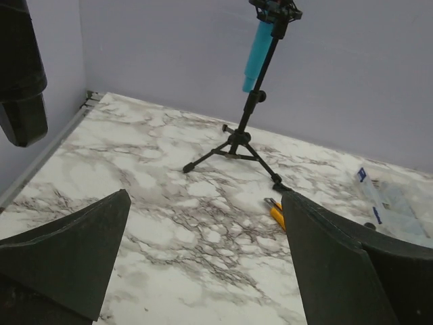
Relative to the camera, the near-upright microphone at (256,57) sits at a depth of 49.3 centimeters.
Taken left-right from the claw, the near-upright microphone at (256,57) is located 7.7 centimeters right.
